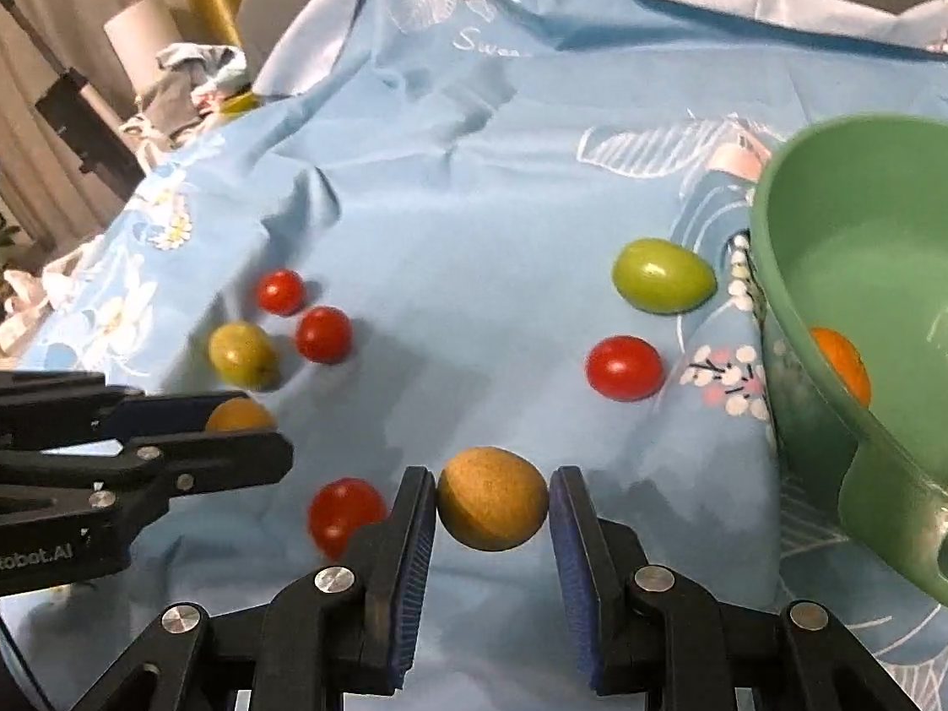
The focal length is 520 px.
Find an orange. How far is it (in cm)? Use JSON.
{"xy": [835, 345], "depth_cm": 15.2}
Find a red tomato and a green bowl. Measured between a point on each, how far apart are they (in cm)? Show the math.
Red tomato: pixel (624, 368), depth ~ 19.4 cm
Green bowl: pixel (910, 216), depth ~ 18.5 cm
Difference in the image plane ~ 16.7 cm
Depth difference = 19.4 - 18.5 = 0.9 cm
Total distance = sqrt(difference in the image plane**2 + depth difference**2) = sqrt(16.7**2 + 0.9**2) = 16.7 cm
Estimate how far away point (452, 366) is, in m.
0.24
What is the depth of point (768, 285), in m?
0.13
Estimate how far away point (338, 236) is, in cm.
33.3
